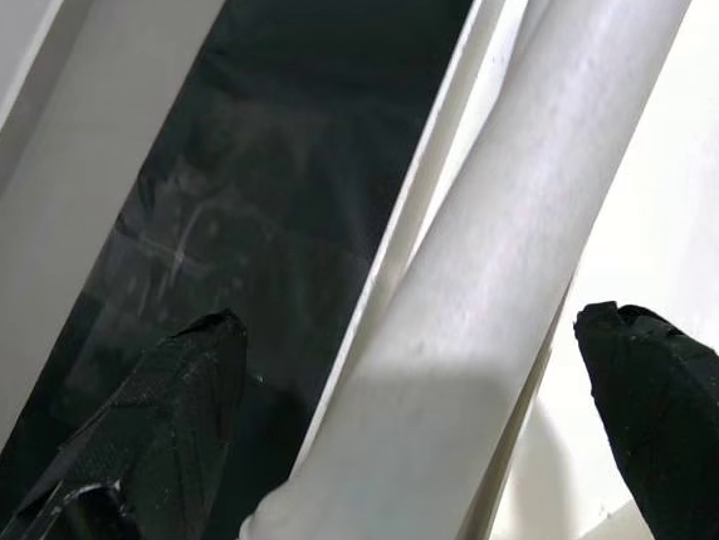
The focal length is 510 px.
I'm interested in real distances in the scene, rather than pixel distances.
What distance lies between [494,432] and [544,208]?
54mm

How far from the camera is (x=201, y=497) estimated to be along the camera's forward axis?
0.257 ft

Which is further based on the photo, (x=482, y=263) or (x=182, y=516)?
(x=482, y=263)

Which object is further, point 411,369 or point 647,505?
point 411,369

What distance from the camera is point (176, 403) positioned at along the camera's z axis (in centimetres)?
7.0

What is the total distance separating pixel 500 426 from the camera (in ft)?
0.398

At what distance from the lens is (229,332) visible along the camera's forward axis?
93 millimetres

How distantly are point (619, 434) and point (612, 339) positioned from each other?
0.017 metres

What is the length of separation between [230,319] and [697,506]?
80 mm

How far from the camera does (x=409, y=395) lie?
11.2 cm

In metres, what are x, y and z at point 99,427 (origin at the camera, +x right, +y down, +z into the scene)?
(-0.033, 0.020, 0.066)

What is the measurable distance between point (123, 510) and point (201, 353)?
0.089 feet

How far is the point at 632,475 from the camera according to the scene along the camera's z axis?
8.4 cm

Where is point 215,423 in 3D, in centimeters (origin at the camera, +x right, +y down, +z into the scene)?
(-2.4, 2.5, 8.4)

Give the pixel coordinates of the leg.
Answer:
[492,300]

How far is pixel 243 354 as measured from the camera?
100mm

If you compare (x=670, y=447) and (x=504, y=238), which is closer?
(x=670, y=447)

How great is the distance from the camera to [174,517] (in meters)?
0.070
